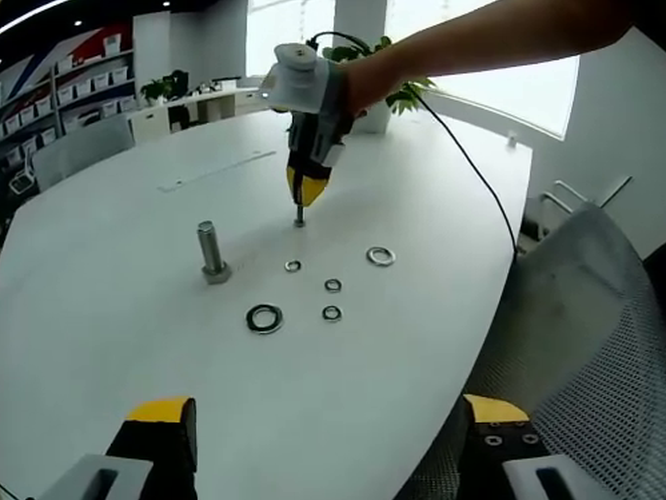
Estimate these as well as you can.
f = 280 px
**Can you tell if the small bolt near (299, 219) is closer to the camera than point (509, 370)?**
No.

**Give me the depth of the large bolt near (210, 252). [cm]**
26.9 cm.

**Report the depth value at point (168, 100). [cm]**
253.0 cm.

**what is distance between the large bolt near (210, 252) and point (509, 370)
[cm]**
32.0 cm.

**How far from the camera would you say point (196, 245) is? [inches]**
13.4 in.

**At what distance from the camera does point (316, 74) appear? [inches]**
9.2 in.

